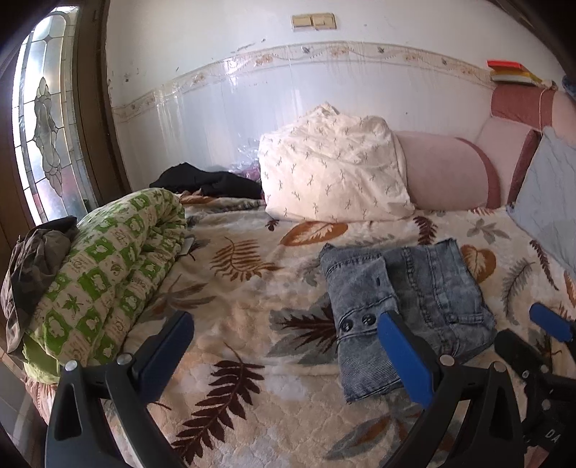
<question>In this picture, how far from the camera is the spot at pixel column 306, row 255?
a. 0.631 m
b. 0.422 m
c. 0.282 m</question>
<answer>b</answer>
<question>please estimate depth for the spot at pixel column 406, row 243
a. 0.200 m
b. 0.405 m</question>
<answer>b</answer>
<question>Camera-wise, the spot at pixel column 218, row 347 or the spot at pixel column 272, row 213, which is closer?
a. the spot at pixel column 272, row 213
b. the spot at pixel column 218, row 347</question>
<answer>b</answer>
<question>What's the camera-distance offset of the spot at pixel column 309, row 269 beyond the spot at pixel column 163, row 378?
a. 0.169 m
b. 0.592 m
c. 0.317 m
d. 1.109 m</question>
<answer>c</answer>
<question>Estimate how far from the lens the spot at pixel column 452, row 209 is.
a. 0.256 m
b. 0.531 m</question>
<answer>b</answer>
